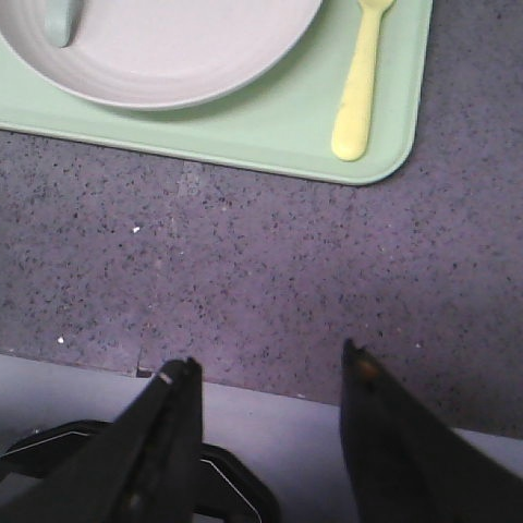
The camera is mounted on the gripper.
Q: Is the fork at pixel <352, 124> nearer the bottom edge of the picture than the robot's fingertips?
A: No.
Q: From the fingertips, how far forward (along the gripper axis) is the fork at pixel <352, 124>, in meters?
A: Approximately 0.24 m.
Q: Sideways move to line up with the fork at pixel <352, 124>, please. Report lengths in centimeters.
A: Right: 5 cm.
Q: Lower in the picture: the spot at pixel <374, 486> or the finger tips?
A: The spot at pixel <374, 486>.
